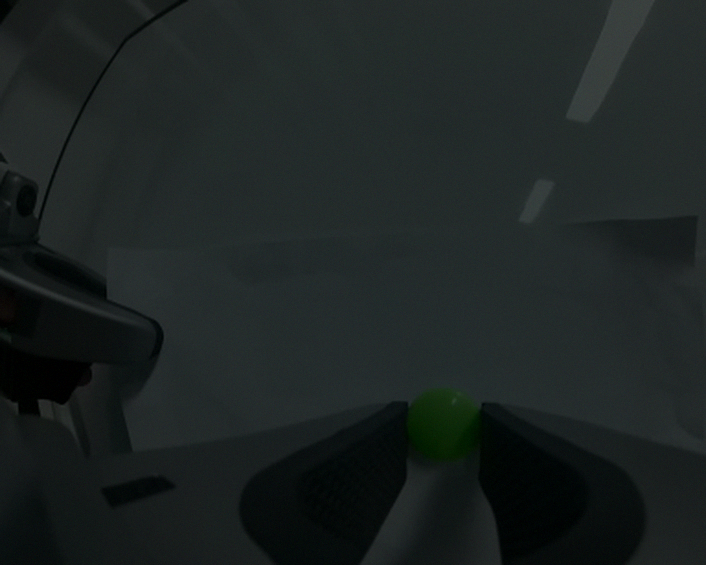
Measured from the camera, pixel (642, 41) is 0.072 m away.
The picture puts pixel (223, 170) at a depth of 0.175 m.
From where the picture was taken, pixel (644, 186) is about 0.075 m away.
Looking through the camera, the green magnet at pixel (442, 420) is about 0.103 m away.
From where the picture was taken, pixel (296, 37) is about 0.176 m away.
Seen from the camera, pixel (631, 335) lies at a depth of 0.074 m.
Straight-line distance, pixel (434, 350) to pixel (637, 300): 0.089 m.
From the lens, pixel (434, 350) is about 0.108 m away.
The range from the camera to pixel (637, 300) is 0.074 m.
